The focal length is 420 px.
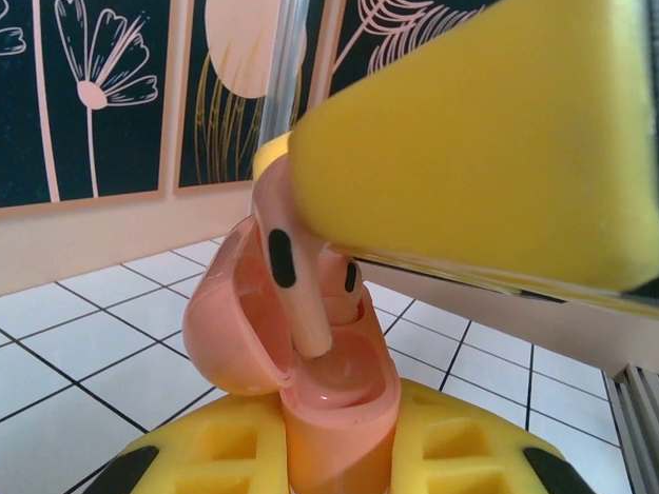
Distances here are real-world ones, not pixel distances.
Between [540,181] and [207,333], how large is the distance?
0.052 meters

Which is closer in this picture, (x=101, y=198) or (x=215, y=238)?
(x=101, y=198)

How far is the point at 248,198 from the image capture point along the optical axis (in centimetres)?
89.2

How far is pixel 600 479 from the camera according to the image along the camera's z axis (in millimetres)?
412

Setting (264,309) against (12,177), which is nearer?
(264,309)

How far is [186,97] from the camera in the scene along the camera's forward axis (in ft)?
2.161

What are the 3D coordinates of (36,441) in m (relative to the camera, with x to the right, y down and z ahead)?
(-0.234, 0.156, 0.326)

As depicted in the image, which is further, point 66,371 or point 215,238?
point 215,238

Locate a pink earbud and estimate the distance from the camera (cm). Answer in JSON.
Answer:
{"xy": [291, 275], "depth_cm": 6.0}

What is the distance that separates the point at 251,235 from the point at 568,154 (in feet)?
0.211

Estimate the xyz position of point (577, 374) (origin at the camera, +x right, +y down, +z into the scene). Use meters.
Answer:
(0.360, 0.186, 0.602)

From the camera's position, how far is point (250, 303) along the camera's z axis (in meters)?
0.077

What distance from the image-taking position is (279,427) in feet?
0.223

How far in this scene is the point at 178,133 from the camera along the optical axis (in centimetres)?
66.9

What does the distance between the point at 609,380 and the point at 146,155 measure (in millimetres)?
783

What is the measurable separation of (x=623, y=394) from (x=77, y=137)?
0.834 m

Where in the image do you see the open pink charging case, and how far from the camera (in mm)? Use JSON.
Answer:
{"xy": [333, 401], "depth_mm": 72}

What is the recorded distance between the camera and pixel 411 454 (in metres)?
0.062

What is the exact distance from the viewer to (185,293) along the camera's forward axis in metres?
0.600
